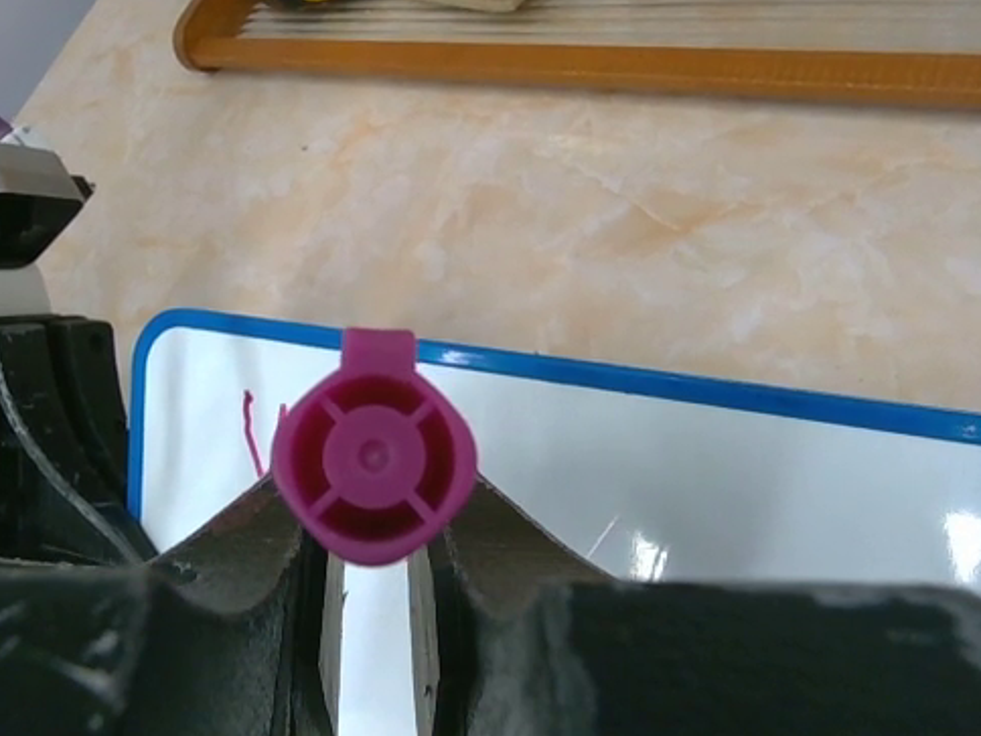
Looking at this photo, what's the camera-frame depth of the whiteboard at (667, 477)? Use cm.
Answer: Close to 17.5 centimetres.
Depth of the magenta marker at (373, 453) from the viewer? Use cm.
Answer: Close to 7.3 centimetres.
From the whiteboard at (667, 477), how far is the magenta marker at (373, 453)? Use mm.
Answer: 122 millimetres
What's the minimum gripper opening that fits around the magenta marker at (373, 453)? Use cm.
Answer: Around 1.7 centimetres, I'd say.
